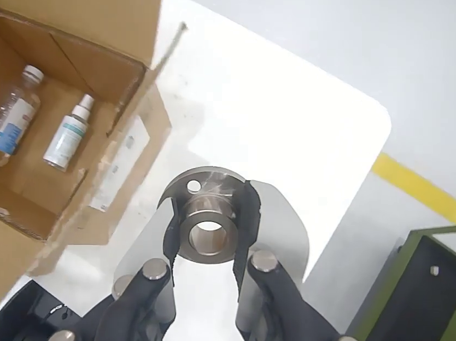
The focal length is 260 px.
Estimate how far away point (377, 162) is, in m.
1.071
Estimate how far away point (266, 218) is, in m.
0.102
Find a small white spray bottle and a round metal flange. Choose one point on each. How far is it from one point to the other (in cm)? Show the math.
Small white spray bottle: pixel (72, 129), depth: about 44.1 cm
Round metal flange: pixel (206, 195), depth: about 12.6 cm
Offset across the image: about 26.1 cm
Depth offset = 44.1 - 12.6 = 31.5 cm
Total distance = sqrt(offset across the image^2 + depth offset^2) = sqrt(26.1^2 + 31.5^2) = 40.9 cm
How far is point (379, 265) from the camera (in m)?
1.012
